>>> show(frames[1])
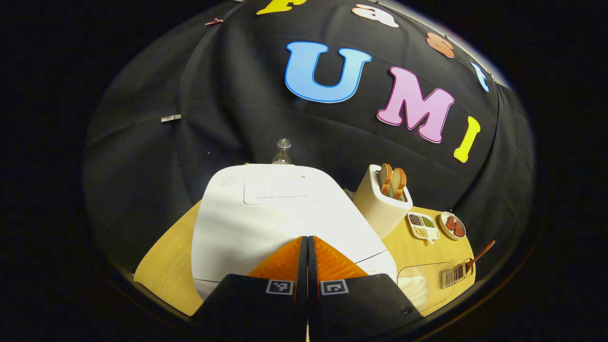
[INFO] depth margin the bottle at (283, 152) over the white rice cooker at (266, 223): 0.26 meters
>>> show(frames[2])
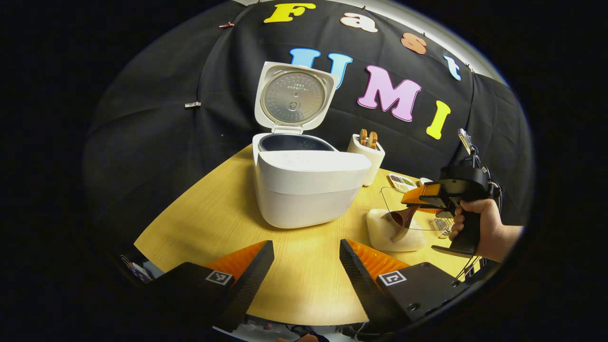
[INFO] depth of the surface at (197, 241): 0.23 meters
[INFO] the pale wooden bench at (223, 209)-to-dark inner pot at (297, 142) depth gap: 0.15 meters
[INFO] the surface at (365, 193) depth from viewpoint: 0.53 meters
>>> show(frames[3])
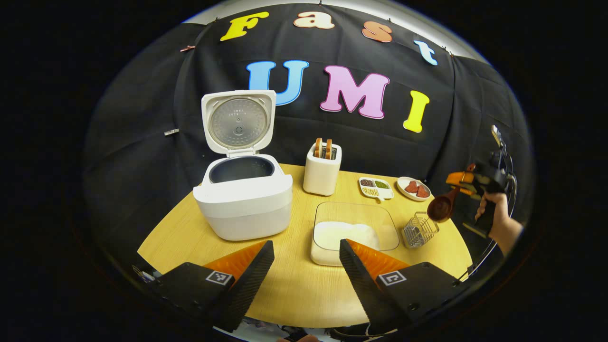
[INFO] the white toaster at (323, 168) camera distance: 0.52 meters
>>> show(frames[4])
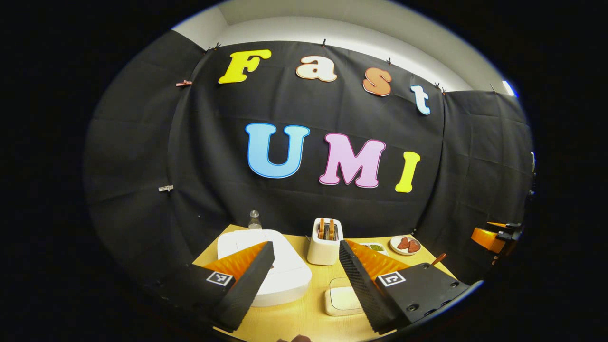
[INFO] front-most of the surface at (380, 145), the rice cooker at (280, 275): the rice cooker at (280, 275)
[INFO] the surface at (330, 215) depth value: 0.81 meters
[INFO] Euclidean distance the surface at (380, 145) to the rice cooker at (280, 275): 0.80 meters
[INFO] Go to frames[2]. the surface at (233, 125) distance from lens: 0.75 meters
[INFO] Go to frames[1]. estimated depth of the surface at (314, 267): 0.09 meters
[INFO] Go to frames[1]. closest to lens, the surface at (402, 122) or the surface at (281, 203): the surface at (281, 203)
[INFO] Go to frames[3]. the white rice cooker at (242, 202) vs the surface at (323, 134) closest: the white rice cooker at (242, 202)
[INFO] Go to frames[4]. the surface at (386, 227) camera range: 0.82 meters
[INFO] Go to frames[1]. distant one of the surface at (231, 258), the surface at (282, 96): the surface at (282, 96)
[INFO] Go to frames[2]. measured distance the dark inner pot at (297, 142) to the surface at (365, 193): 0.32 meters
